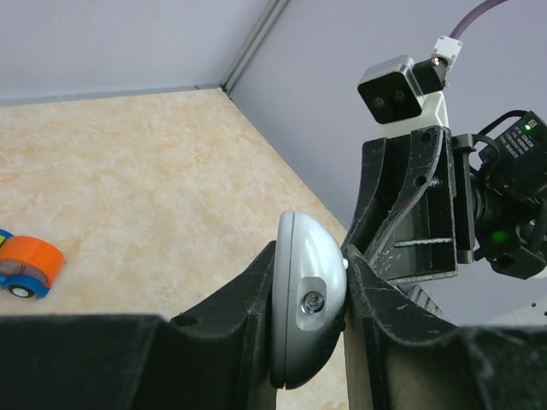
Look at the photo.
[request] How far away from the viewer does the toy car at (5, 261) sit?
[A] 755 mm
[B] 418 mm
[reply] [B]
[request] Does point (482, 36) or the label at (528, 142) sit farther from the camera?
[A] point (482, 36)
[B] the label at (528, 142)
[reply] [A]
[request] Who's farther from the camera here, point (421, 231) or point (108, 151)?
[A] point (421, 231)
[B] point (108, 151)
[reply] [B]
